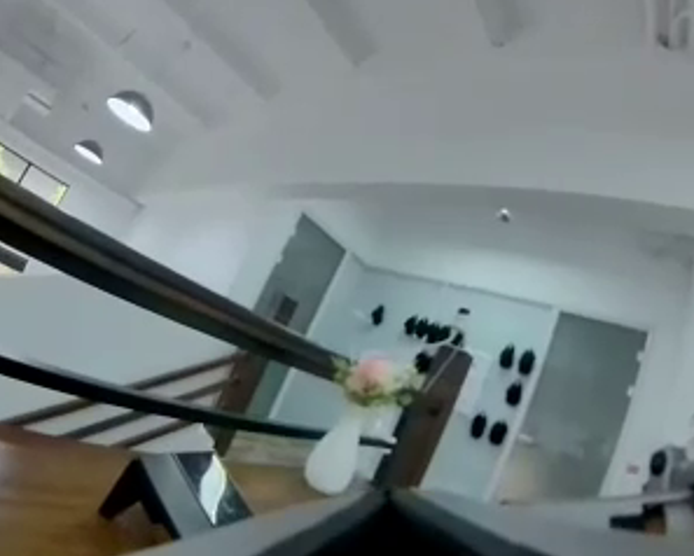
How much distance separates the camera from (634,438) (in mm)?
2728

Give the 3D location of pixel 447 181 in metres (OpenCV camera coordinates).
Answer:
(0.663, -0.659, 2.287)

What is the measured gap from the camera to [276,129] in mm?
3868

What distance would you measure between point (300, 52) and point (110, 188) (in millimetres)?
3711

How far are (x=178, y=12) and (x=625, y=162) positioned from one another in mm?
4674

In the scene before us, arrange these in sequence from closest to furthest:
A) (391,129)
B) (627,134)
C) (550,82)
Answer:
1. (627,134)
2. (550,82)
3. (391,129)

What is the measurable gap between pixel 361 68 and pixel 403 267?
245.6 cm

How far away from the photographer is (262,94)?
4298 mm

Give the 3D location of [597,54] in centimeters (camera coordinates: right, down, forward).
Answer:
(185.9, -177.4, 214.0)

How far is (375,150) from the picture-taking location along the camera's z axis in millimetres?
2819

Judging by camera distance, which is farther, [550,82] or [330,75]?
[330,75]

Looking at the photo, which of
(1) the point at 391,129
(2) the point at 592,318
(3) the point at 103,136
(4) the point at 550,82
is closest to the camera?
(4) the point at 550,82

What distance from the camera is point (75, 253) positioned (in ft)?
1.682

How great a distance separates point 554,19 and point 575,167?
1.750 metres

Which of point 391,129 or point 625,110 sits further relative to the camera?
point 391,129

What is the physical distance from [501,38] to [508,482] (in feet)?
14.791

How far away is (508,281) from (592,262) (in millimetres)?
1026

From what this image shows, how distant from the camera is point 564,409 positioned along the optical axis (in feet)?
11.055

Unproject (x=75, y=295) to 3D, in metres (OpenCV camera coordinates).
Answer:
(-1.441, 0.060, 1.641)

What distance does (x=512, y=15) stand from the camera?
2609 mm

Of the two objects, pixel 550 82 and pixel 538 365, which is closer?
pixel 550 82

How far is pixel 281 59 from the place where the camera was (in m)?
3.943

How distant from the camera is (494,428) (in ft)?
11.728
